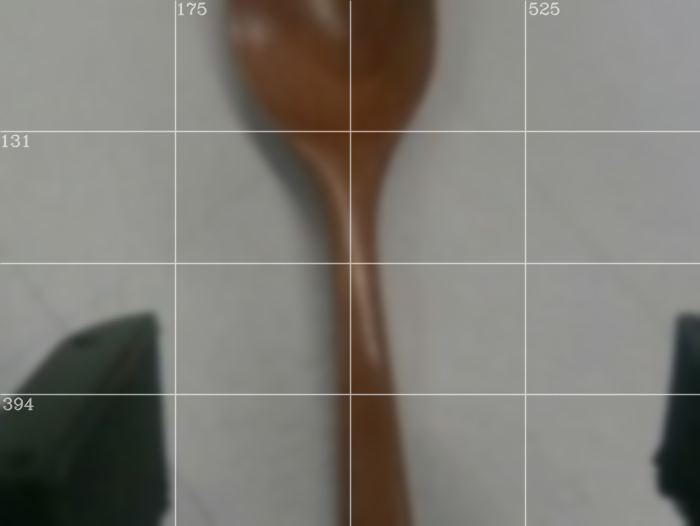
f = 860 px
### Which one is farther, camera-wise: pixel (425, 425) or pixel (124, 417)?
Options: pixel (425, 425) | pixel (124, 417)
pixel (425, 425)

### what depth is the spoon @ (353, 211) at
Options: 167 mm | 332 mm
167 mm

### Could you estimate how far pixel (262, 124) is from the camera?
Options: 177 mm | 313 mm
177 mm

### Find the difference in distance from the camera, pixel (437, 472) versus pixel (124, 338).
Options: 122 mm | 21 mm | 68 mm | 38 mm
68 mm

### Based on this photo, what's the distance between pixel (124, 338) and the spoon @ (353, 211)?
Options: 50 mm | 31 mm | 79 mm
79 mm

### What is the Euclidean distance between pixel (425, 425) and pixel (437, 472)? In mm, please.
9 mm

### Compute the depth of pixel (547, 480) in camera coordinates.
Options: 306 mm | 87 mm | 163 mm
163 mm

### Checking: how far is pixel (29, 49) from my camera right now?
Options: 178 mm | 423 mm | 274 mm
178 mm

